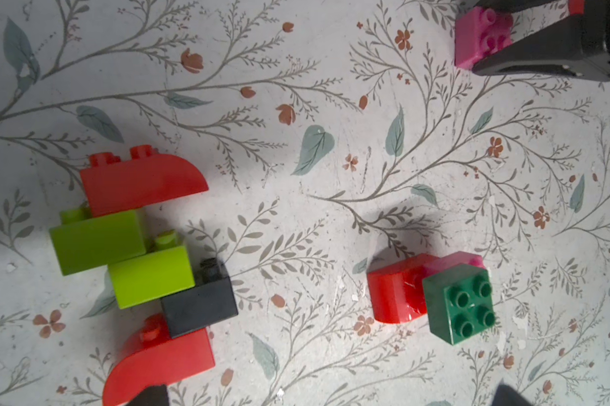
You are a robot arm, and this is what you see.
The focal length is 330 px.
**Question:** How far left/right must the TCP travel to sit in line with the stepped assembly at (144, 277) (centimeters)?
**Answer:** left: 7.9 cm

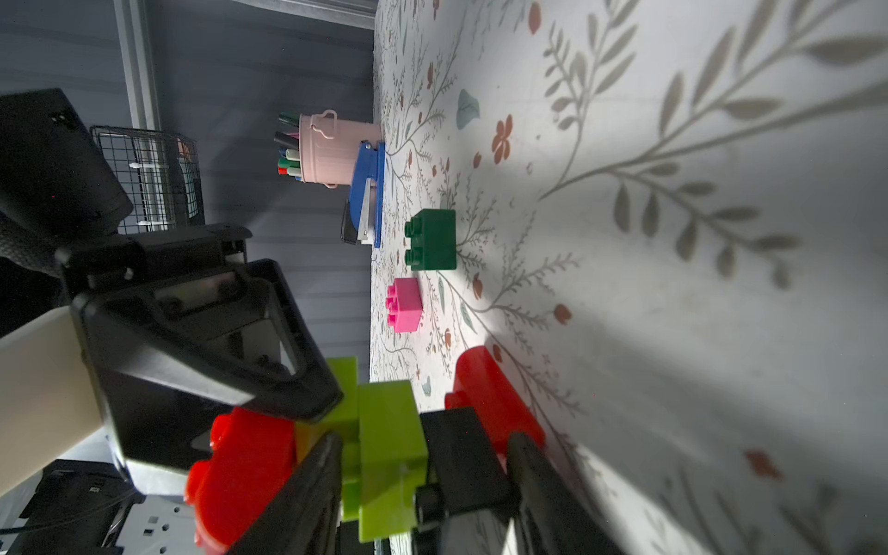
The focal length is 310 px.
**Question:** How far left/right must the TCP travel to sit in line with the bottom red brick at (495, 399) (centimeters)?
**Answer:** right: 2.2 cm

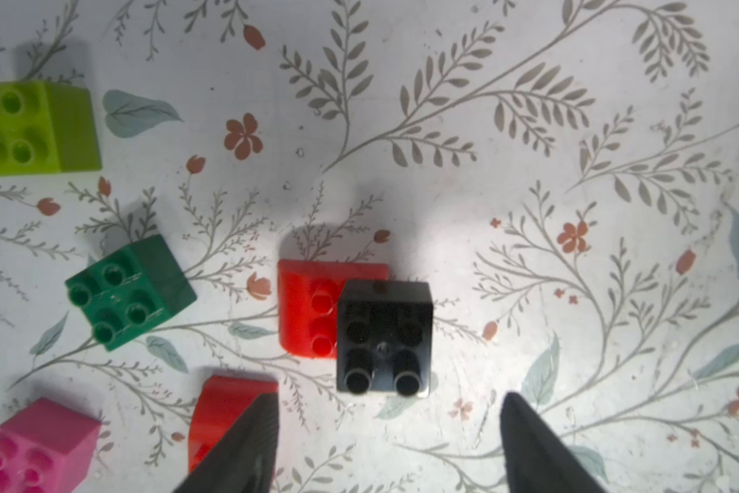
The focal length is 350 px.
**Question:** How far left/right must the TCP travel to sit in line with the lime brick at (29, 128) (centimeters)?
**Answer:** left: 13.1 cm

